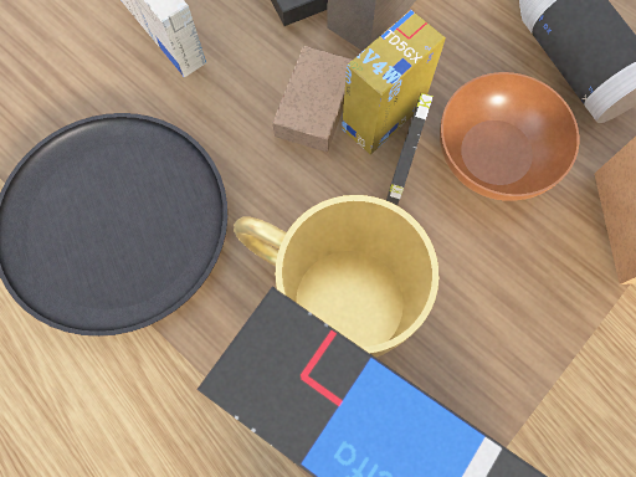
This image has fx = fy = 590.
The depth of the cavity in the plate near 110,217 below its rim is 1.0 cm.
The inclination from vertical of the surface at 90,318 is 69°.
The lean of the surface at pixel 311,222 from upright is 2°.
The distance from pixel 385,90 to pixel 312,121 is 7.4 cm.
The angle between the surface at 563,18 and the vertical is 45°.
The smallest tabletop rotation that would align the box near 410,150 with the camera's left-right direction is 71°.
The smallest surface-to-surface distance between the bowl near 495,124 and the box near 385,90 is 1.7 cm.
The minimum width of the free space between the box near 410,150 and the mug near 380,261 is 3.3 cm.
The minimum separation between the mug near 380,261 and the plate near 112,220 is 2.3 cm.
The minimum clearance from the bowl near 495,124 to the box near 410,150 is 1.0 cm.
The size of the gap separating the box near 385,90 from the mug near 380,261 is 6.4 cm.
